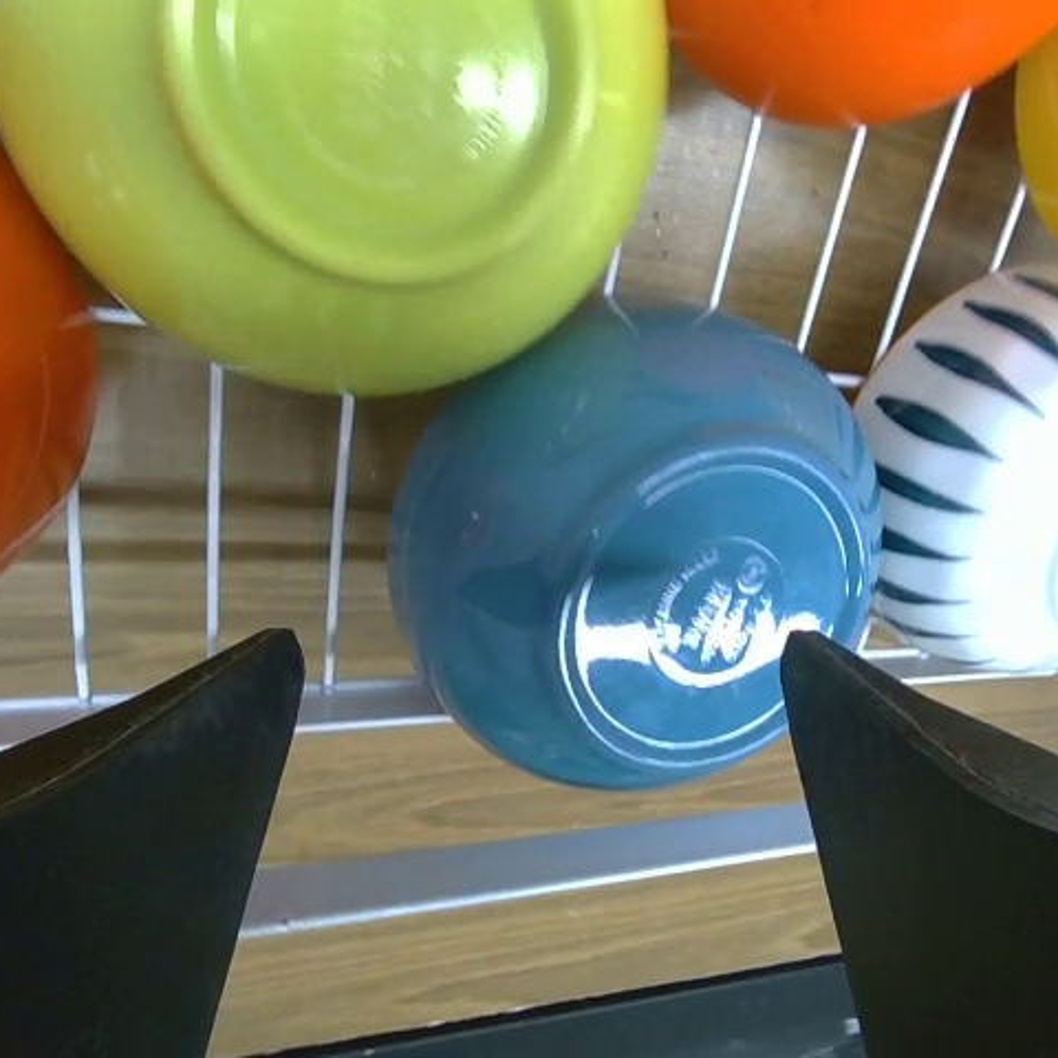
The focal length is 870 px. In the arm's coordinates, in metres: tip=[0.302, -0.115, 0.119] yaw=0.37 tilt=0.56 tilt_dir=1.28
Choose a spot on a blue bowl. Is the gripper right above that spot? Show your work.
Blue bowl: pixel (638, 554)
Where the gripper would land: (517, 616)
Offset right in the picture ~ 0.021 m
Offset up in the picture ~ 0.010 m
Picture right, in the arm's axes = (cos(yaw), sin(yaw)) = (cos(0.37), sin(0.37)) = (0.932, 0.362)
Picture up, in the arm's axes = (-sin(yaw), cos(yaw)) = (-0.362, 0.932)
Move = offset right * picture right + offset up * picture up = 0.021 * (0.932, 0.362) + 0.010 * (-0.362, 0.932) = (0.016, 0.017) m
Target = tip + move = (0.302, -0.115) + (0.016, 0.017) = (0.318, -0.098) m
Length of the move = sqrt(0.016**2 + 0.017**2) = 0.023 m
Lined up (within 0.02 m)? 0.023 >= 0.02, so no
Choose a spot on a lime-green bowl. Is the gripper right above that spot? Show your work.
Lime-green bowl: pixel (327, 175)
Where the gripper would land: (517, 616)
Offset right in the picture ~ -0.027 m
Offset up in the picture ~ 0.076 m
Picture right, in the arm's axes = (cos(yaw), sin(yaw)) = (cos(0.37), sin(0.37)) = (0.932, 0.362)
Picture up, in the arm's axes = (-sin(yaw), cos(yaw)) = (-0.362, 0.932)
Move = offset right * picture right + offset up * picture up = -0.027 * (0.932, 0.362) + 0.076 * (-0.362, 0.932) = (-0.053, 0.061) m
Target = tip + move = (0.302, -0.115) + (-0.053, 0.061) = (0.249, -0.054) m
Length of the move = sqrt((-0.053)**2 + 0.061**2) = 0.081 m
Lined up (within 0.02 m)? 0.081 >= 0.02, so no
